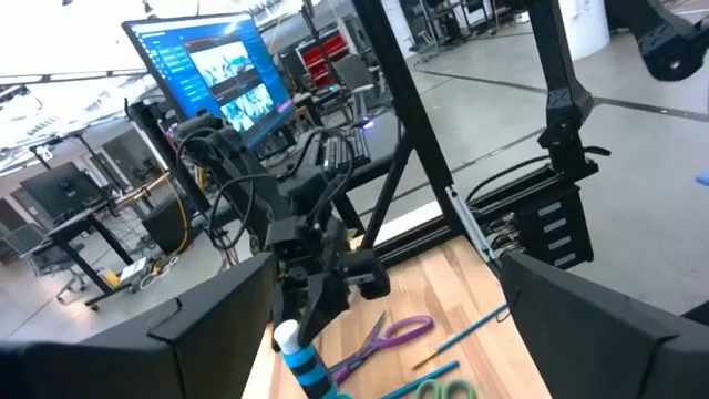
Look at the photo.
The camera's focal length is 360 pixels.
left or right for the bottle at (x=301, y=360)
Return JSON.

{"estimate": "left"}

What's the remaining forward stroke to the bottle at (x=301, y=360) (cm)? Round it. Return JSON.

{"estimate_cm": 20}

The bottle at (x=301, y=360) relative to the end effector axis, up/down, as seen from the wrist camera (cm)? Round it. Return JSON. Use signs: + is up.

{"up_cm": -22}

